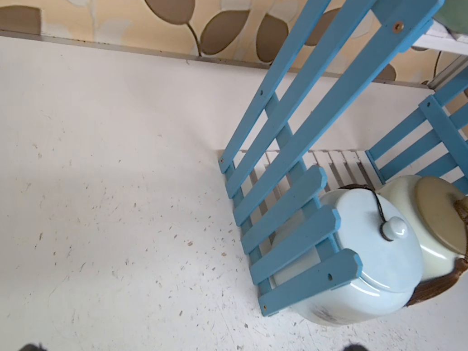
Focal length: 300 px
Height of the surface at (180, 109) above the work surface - 0 cm
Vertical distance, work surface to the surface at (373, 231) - 14 cm
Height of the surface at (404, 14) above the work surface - 27 cm
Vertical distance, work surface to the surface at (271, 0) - 10 cm
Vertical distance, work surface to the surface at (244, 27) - 5 cm
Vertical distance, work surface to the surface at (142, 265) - 0 cm
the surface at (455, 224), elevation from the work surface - 13 cm
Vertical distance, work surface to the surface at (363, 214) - 14 cm
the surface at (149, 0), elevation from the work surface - 6 cm
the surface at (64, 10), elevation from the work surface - 3 cm
